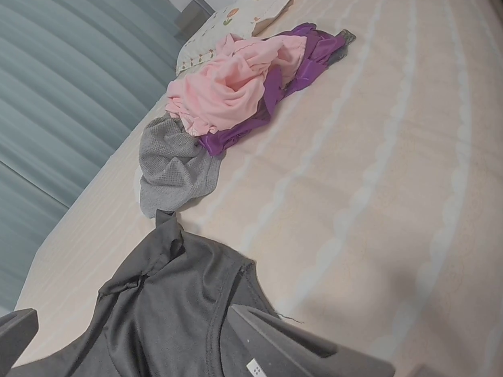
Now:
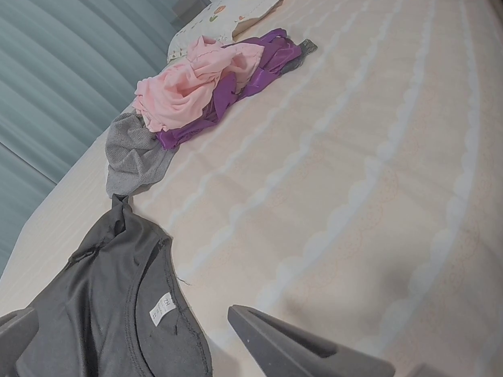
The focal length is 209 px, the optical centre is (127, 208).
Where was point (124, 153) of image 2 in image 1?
[163, 163]
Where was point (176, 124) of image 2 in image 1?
[227, 124]
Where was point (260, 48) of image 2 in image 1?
[303, 39]
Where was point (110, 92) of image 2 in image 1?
[119, 111]
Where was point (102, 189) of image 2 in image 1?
[131, 208]
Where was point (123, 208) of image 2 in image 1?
[177, 225]
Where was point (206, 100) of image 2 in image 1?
[260, 94]
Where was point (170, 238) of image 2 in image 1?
[252, 262]
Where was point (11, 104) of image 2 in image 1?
[19, 127]
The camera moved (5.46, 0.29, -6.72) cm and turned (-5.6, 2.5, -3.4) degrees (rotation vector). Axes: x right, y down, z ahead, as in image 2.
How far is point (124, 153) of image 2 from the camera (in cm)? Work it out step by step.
In image 1: (163, 163)
Lens distortion: small
Without the rotation = (163, 163) rotated by (5.6, -2.5, 3.4) degrees = (158, 144)
Disparity in x = 158 - 124 = 34 px
Pixels from centre = 158 - 127 = 31 px
Depth = (focal length × move right - pixels from centre × move ahead) / disparity = (209 × 5.46 - 31 × (-6.72)) / 34 = (1141.14 - (-208.32)) / 34 = 1349.46 / 34 = 39.7 cm
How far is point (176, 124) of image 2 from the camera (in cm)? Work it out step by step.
In image 1: (227, 124)
Lens distortion: too large to triangulate
Depth ≈ 31.9 cm
